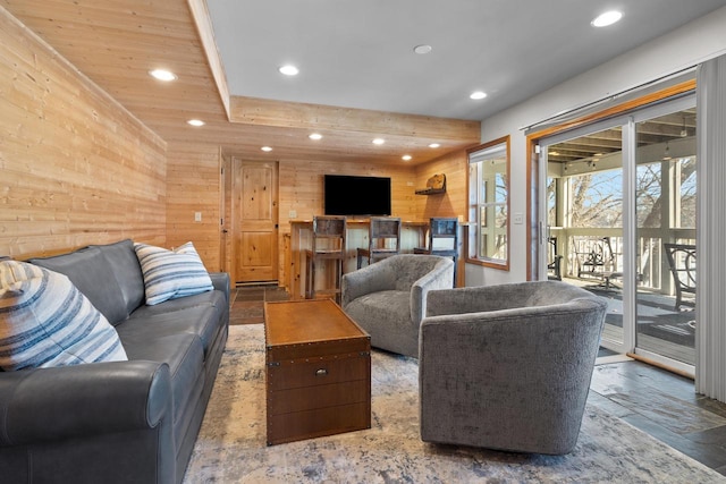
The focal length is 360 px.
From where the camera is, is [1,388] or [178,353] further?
[178,353]

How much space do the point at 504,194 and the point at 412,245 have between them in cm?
139

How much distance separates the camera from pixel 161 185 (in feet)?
14.7

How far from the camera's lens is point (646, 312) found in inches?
111

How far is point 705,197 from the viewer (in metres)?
2.16

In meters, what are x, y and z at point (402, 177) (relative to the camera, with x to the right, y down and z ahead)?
(0.74, -1.23, 6.79)

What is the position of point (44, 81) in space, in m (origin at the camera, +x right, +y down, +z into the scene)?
(-1.89, -0.95, 2.12)

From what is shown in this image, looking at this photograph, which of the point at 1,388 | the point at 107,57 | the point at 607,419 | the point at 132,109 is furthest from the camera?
the point at 132,109

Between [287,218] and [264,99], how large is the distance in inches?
102

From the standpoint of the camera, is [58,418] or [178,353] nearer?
[58,418]

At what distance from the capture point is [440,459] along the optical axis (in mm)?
1541

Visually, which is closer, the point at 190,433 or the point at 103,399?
the point at 103,399

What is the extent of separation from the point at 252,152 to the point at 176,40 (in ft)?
11.1

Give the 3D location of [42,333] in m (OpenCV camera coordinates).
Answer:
(-0.94, 0.27, 1.05)

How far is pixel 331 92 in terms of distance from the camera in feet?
12.1

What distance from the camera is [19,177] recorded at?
74.5 inches

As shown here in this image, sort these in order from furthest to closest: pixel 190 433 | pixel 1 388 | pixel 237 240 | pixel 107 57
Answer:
pixel 237 240, pixel 107 57, pixel 190 433, pixel 1 388

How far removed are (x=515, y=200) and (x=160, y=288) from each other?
359 cm

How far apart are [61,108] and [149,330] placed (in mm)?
1621

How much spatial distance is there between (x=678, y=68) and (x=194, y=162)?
4996mm

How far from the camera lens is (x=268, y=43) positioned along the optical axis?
8.78 ft

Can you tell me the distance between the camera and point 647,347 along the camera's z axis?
279 centimetres

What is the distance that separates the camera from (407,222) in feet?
15.8
